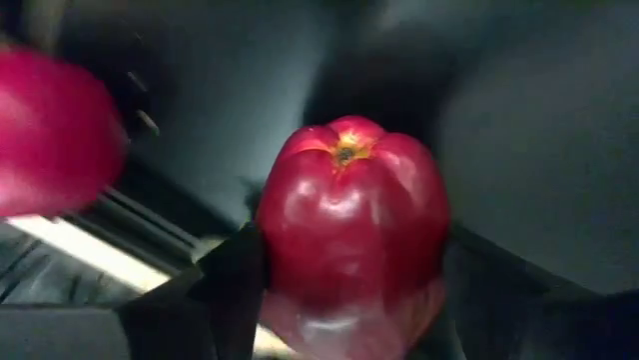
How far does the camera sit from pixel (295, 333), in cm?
About 10 centimetres.
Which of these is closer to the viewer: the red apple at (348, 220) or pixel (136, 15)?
The red apple at (348, 220).
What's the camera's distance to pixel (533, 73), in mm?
About 104 millimetres.
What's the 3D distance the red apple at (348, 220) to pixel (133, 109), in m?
About 0.13 metres.
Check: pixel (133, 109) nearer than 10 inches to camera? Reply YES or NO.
YES.
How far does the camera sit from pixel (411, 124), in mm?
About 126 millimetres.
